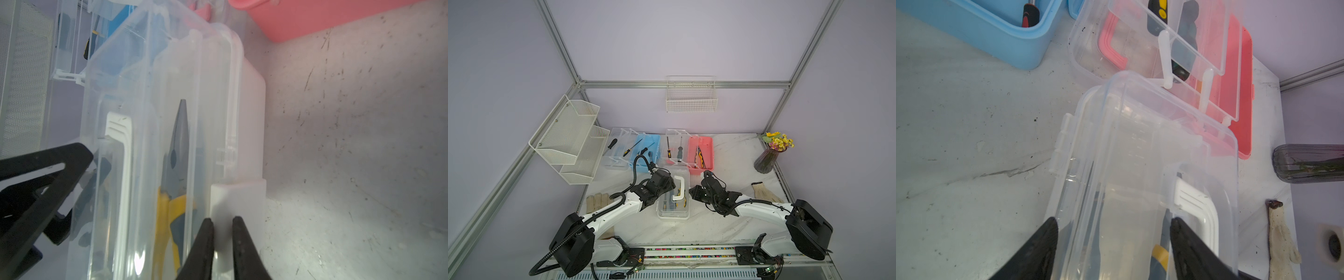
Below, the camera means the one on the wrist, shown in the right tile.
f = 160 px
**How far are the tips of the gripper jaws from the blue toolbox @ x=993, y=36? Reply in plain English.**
Measured from the fingertips, the blue toolbox @ x=993, y=36 is 18.8 cm away.

